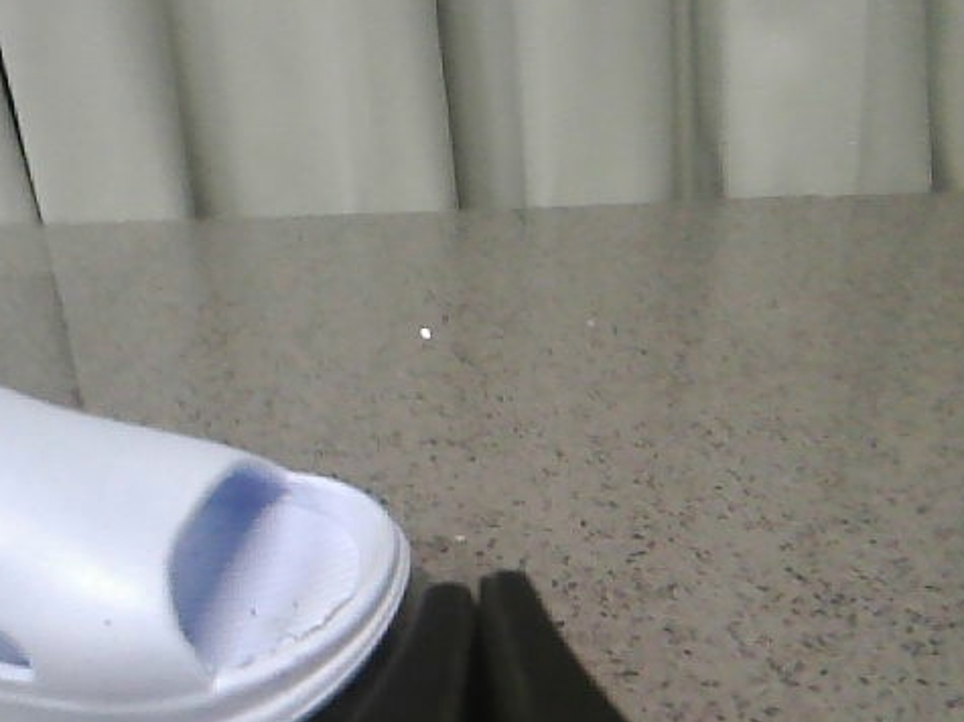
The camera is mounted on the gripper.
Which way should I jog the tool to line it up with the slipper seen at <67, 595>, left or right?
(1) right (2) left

2

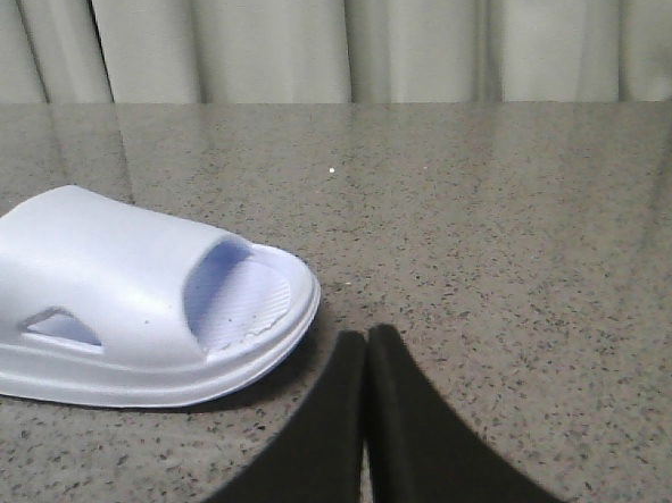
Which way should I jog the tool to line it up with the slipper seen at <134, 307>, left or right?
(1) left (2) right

1

